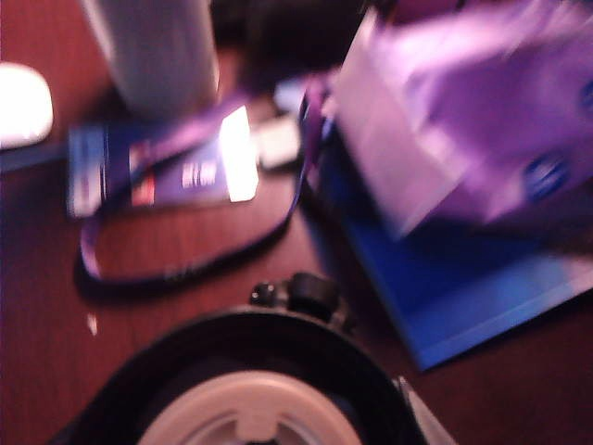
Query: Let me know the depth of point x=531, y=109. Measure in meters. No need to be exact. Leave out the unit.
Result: 0.19
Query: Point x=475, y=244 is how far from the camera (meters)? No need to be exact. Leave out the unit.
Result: 0.23
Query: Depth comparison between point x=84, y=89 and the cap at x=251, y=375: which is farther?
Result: point x=84, y=89
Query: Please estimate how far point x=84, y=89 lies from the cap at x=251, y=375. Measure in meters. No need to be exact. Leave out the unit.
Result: 0.27
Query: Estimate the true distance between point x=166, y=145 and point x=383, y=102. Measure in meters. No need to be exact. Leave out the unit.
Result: 0.14
